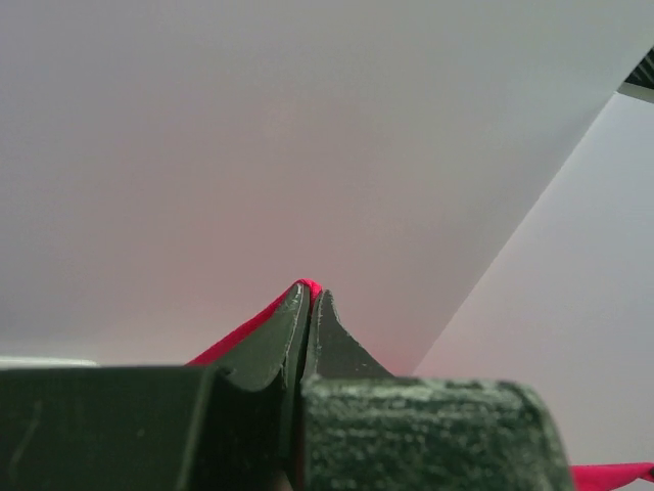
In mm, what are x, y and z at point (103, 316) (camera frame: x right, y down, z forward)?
(-369, 111, 665)

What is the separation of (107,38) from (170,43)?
6.8 centimetres

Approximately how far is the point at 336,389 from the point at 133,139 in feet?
1.910

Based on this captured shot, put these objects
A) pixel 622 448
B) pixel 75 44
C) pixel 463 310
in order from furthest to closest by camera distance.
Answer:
pixel 463 310, pixel 622 448, pixel 75 44

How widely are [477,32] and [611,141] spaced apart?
43.7cm

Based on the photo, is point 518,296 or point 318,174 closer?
point 318,174

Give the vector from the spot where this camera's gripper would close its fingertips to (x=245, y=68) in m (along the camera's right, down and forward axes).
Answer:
(-0.101, -0.261, 0.388)

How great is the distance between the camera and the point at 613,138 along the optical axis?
33.34 inches

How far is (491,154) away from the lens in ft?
2.685

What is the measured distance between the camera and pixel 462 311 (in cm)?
109.8

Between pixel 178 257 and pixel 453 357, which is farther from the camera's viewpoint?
pixel 453 357

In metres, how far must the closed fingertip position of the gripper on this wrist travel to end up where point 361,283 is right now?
0.739

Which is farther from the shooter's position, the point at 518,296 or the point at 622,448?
the point at 518,296

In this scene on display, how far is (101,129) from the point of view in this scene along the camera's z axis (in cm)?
50.9

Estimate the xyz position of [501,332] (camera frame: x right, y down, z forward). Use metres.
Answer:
(0.441, 0.207, 1.000)

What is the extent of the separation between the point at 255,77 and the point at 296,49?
0.222 feet

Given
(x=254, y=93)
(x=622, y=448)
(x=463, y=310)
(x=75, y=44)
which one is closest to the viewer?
(x=75, y=44)

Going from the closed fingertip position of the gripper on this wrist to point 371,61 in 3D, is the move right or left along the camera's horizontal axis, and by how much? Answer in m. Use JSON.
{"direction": "right", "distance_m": 0.075}

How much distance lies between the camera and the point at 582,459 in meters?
0.814

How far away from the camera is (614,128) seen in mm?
850

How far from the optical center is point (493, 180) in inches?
34.12

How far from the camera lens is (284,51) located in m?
0.544

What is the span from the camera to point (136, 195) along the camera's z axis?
57.5 centimetres

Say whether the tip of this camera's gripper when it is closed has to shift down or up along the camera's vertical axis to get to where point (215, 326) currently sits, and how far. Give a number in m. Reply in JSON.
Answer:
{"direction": "down", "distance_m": 0.131}

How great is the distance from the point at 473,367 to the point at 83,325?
898 mm

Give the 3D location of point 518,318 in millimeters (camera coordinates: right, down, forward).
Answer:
(470, 166, 970)

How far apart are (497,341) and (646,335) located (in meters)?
0.313
